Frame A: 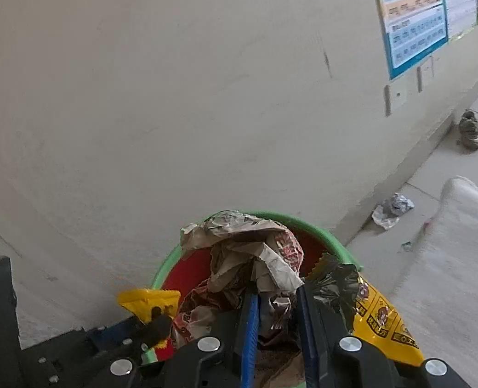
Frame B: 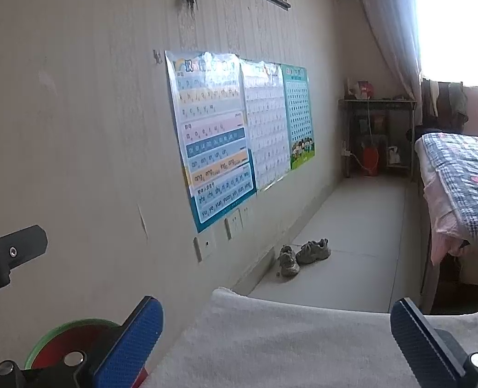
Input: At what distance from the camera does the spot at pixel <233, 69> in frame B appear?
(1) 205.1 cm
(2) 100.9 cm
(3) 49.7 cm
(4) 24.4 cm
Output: (2) 100.9 cm
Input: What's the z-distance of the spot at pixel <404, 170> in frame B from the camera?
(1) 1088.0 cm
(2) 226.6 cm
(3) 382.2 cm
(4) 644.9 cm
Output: (2) 226.6 cm
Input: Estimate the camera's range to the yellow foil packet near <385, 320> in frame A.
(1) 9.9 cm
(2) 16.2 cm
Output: (1) 9.9 cm
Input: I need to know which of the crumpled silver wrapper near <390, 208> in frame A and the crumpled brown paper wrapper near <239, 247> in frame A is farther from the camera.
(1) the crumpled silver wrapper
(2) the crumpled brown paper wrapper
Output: (1) the crumpled silver wrapper
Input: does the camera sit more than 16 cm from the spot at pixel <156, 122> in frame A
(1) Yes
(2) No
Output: (1) Yes
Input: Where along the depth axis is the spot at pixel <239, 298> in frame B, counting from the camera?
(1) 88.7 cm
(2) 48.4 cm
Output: (2) 48.4 cm
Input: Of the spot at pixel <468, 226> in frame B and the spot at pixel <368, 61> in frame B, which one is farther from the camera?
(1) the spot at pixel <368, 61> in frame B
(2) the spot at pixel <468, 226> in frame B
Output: (1) the spot at pixel <368, 61> in frame B
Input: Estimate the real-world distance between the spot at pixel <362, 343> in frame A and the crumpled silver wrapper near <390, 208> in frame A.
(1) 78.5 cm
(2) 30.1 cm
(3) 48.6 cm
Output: (1) 78.5 cm
